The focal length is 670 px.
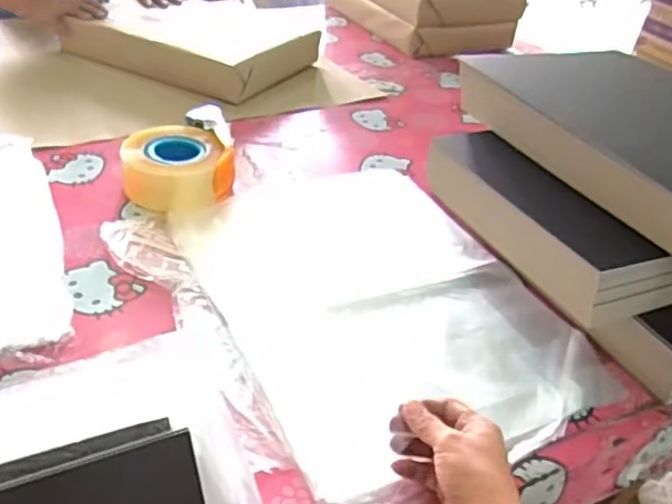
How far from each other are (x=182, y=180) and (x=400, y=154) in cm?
33.3

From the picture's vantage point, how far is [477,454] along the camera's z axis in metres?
0.458

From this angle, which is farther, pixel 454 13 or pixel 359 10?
pixel 359 10

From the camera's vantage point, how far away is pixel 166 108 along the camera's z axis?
3.629 ft

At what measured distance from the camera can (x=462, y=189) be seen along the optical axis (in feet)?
2.353

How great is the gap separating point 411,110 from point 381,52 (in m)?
0.282

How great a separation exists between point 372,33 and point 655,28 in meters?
0.999

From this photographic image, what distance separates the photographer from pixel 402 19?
128.9 cm

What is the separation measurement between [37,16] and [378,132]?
0.658m

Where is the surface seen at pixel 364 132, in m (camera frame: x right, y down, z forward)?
(0.043, -0.180, 1.002)

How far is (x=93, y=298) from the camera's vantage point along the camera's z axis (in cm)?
63.4

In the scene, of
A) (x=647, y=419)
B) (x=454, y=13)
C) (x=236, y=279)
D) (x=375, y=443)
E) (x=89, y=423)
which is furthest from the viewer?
(x=454, y=13)

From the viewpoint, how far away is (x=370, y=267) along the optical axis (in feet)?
2.383

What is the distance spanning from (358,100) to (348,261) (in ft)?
1.500

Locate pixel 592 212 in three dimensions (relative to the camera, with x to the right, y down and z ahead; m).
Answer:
(0.248, -0.039, 0.660)

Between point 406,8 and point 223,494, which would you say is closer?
point 223,494

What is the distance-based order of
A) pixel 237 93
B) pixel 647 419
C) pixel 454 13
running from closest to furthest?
pixel 647 419 < pixel 237 93 < pixel 454 13

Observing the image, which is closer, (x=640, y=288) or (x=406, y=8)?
(x=640, y=288)

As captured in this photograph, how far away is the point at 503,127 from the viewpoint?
29.06 inches

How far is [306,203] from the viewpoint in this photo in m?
0.818

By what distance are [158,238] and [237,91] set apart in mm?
390

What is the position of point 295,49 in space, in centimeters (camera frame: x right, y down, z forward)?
(-7.1, -35.0, 114.0)

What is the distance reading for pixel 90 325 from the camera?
0.600 meters
